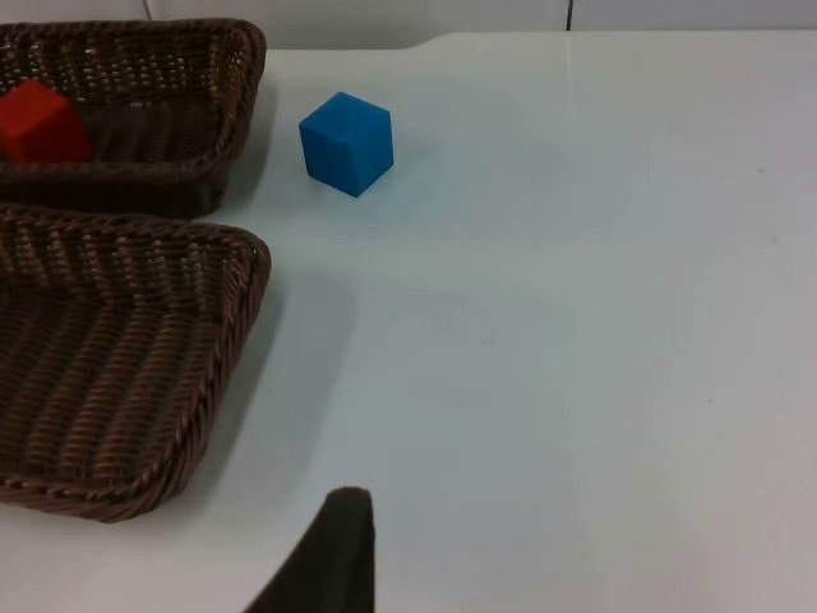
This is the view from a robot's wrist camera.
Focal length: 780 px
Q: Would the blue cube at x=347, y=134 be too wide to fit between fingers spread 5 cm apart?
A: yes
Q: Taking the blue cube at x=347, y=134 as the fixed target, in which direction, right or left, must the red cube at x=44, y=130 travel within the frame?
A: right
